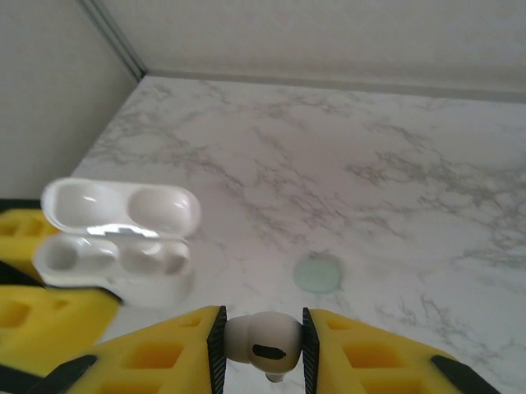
* **the white earbud at x=262, y=344 - width (cm):** 2
* **viewer distance to the white earbud at x=262, y=344 (cm):** 8
